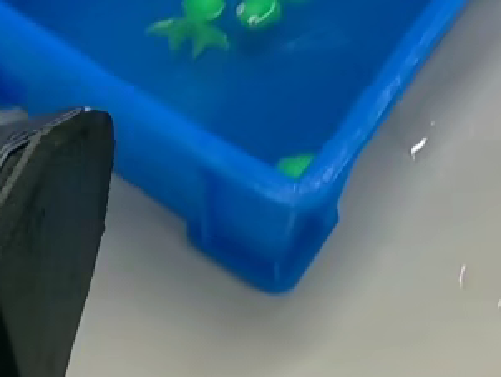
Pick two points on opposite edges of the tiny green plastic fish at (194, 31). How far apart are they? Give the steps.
True span ≈ 3.2 cm
Edges: (173, 51), (225, 4)
Span in pixels = √((225 - 173)² + (51 - 4)²) = 70 px
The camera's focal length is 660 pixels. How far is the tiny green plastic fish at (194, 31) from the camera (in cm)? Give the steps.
Distance = focal length × true span / span in pixels = 660 × 3.2 / 70 = 30.2 cm
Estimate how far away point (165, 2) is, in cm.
30.0
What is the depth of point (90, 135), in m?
0.09
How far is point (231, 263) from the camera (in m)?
0.24
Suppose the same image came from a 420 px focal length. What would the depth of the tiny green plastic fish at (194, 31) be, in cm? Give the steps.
Distance = focal length × true span / span in pixels = 420 × 3.2 / 70 = 19.2 cm
